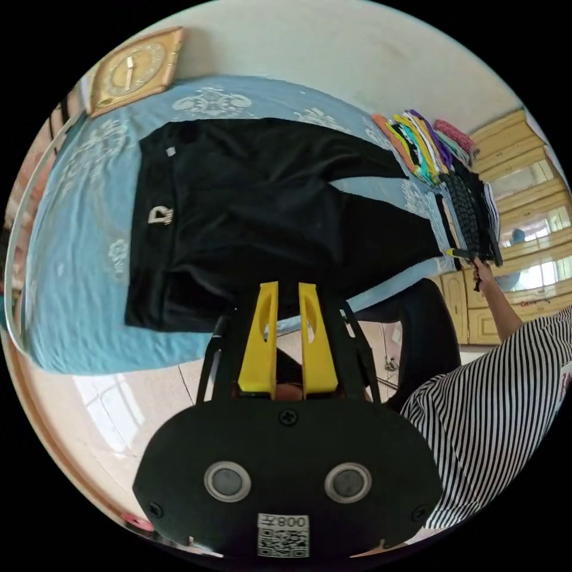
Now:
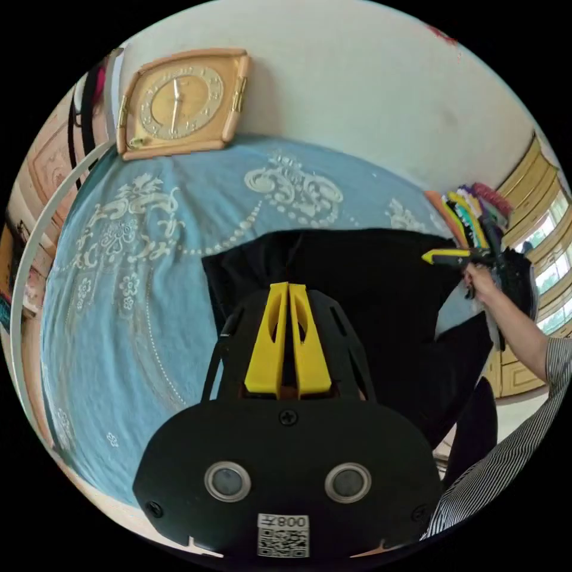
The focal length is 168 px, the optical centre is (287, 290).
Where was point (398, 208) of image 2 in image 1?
[316, 113]
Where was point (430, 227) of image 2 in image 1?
[359, 134]
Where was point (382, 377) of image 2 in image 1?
[241, 190]
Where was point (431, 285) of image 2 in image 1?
[331, 157]
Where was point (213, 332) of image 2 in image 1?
[132, 175]
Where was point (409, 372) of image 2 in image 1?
[275, 194]
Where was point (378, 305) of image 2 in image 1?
[251, 153]
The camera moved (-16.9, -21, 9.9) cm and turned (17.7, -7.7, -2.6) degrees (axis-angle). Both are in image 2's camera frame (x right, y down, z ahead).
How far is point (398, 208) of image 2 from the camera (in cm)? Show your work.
In image 1: (316, 113)
Lens distortion: too large to triangulate
Depth by eye ≈ 43.5 cm
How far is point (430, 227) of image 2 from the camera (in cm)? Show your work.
In image 1: (359, 134)
Lens distortion: too large to triangulate
Depth by eye ≈ 48.0 cm
